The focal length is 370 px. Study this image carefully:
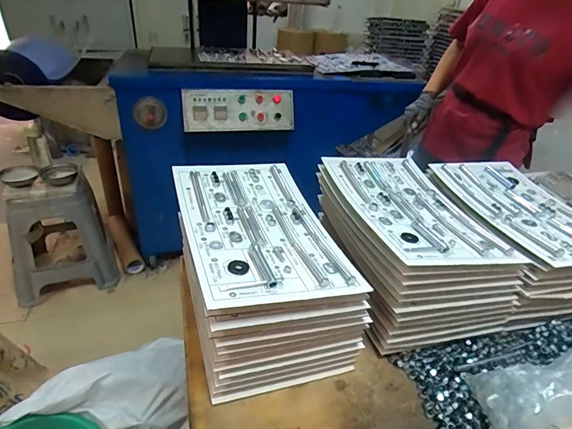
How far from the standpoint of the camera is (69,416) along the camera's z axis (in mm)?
1022

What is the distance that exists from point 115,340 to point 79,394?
2.078 ft

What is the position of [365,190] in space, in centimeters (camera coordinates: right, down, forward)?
(16.6, -5.1, 78.0)

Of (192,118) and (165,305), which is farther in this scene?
(165,305)

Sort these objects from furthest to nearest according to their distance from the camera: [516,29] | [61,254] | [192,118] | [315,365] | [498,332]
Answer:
[61,254]
[192,118]
[516,29]
[498,332]
[315,365]

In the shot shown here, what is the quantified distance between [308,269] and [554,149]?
2053 millimetres

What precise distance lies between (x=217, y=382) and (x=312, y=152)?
4.512 ft

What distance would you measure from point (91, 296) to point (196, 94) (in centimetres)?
102.3

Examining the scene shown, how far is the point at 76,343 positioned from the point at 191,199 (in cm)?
128.0

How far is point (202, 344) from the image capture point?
648 millimetres

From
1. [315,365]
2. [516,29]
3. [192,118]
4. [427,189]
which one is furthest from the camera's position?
[192,118]

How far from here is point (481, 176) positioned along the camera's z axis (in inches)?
35.88

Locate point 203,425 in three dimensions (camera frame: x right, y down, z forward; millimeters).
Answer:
(-117, 300, 529)

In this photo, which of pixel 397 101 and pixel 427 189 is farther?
pixel 397 101

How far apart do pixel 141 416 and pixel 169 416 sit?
77 mm

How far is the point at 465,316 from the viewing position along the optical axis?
2.140 ft

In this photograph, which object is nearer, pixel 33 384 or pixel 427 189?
pixel 427 189

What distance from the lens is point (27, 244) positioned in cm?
152.9

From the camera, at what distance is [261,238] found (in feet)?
1.958

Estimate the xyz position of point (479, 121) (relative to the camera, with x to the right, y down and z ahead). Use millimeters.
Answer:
(588, -282, 1136)

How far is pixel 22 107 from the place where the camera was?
4.479 ft

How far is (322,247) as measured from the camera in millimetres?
609

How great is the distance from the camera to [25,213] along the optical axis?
1490mm
